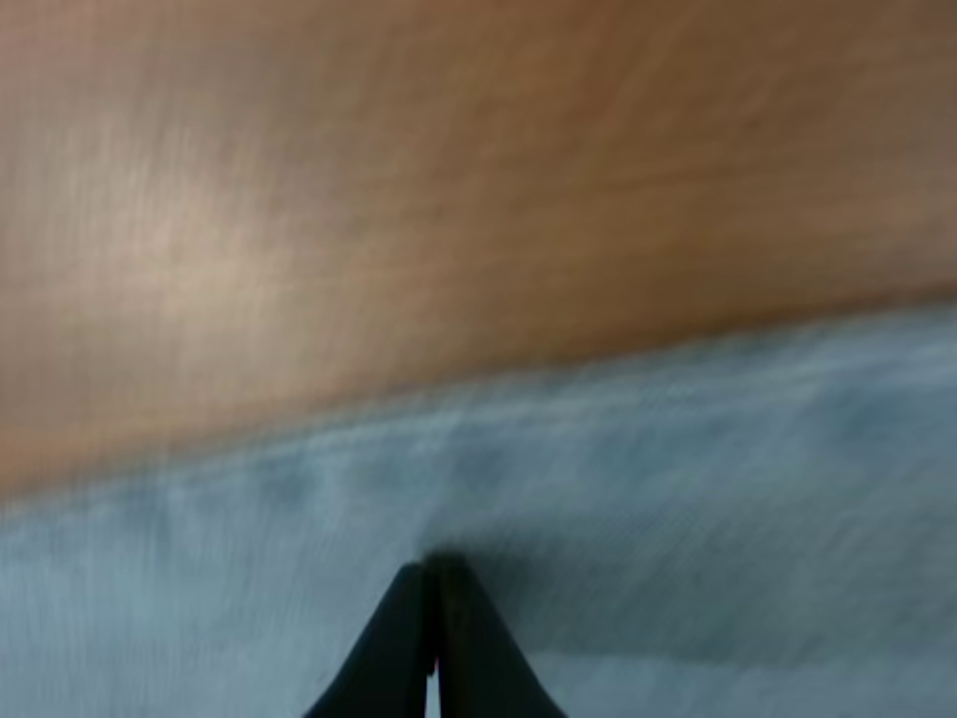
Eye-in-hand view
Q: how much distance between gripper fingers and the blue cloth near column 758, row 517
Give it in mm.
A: ~46 millimetres.
